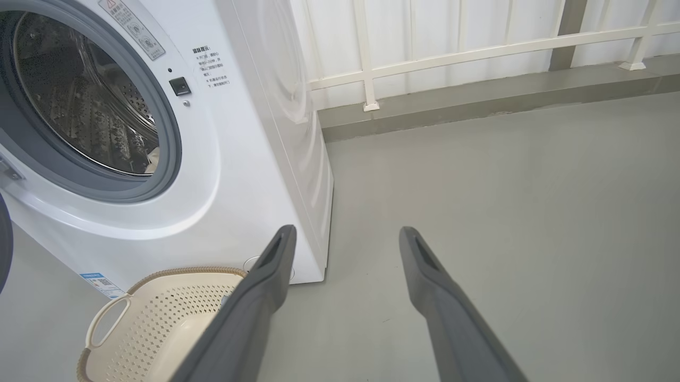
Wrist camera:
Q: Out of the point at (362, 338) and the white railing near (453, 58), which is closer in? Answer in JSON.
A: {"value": "point at (362, 338)"}
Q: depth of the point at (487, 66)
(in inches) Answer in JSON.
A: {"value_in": 43.6}
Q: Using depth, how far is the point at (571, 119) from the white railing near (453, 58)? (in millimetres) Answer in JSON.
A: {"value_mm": 472}
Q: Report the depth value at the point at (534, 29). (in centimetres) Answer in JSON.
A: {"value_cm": 96.9}
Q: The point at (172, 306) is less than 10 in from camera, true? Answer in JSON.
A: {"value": false}
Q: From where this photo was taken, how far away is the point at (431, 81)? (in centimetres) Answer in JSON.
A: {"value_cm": 114.7}
